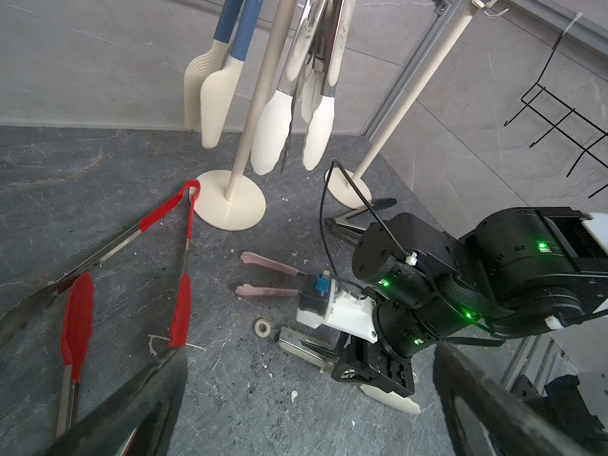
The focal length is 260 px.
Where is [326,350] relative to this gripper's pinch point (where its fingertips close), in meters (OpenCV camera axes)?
(0.032, 0.122, 0.288)

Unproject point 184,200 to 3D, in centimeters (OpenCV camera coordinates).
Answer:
(-20.6, -4.6, 44.6)

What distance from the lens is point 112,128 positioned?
0.467 meters

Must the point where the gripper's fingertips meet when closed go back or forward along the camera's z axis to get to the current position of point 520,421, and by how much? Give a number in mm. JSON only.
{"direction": "back", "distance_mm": 33}

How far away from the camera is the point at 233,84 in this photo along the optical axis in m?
0.242

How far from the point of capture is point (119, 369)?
0.291 meters

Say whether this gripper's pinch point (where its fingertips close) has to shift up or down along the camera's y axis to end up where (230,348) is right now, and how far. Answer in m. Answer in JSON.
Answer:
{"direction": "down", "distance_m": 0.101}

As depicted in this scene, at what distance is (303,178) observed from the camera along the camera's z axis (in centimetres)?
61.7

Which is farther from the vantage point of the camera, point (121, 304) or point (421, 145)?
point (421, 145)

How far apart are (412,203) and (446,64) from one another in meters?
0.378

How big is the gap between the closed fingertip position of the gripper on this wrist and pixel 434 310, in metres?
0.182

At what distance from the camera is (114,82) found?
0.442 metres

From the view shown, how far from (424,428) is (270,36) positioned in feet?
1.777

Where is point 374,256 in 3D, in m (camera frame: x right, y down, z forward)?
(0.063, 0.023, 0.224)

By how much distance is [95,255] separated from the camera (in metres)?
0.321

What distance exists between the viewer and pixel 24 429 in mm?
243

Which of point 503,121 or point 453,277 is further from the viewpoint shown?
point 503,121

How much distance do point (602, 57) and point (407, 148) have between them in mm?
443

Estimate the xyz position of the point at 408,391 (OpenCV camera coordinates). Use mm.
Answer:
(111, 163, 275)

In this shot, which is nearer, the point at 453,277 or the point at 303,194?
the point at 453,277

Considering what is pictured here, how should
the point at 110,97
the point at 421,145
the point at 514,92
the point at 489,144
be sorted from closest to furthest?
the point at 110,97, the point at 514,92, the point at 489,144, the point at 421,145

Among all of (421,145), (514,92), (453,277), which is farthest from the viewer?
(421,145)

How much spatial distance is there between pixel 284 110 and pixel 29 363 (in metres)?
0.352

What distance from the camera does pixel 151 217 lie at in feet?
1.278

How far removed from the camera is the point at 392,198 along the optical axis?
68.2 cm

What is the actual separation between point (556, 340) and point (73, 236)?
1029mm

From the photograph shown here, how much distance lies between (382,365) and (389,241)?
0.138 metres
